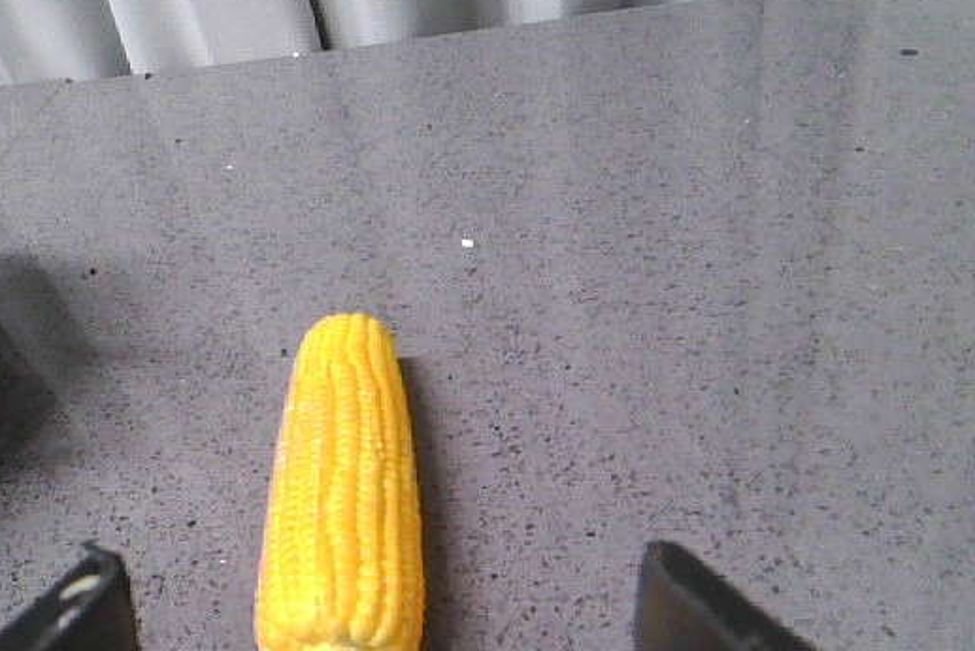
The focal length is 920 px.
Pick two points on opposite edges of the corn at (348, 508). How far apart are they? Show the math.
Actual span ≈ 5.0 cm
Opposite edges: (268, 502), (420, 514)
Span in pixels = √((420 − 268)² + (514 − 502)²) = 152 px
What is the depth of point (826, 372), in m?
0.349
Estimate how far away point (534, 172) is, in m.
0.494
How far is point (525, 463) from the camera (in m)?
0.345
